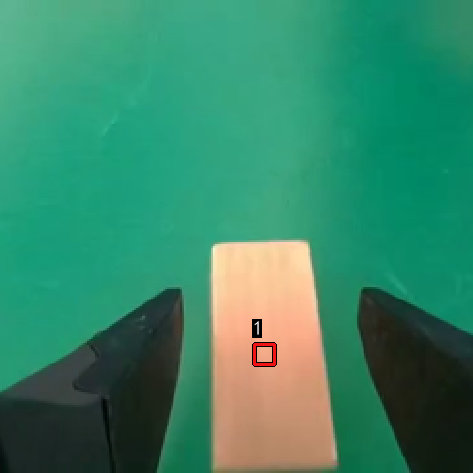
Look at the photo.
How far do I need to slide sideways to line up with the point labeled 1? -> 0.002 metres to the left.
